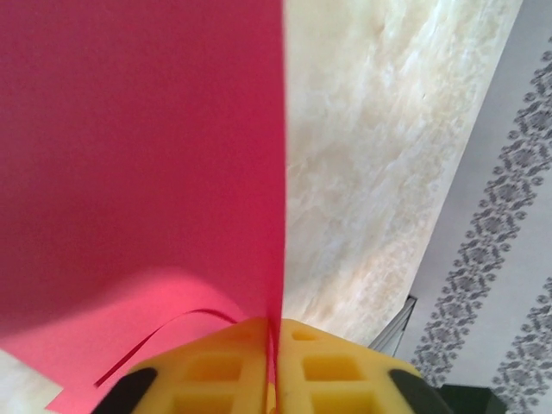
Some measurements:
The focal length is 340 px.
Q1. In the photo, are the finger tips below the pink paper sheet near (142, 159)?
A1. yes

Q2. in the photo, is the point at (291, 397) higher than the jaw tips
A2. no

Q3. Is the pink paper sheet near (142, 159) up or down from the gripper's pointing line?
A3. up

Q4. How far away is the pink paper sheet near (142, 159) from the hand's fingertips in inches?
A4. 2.5

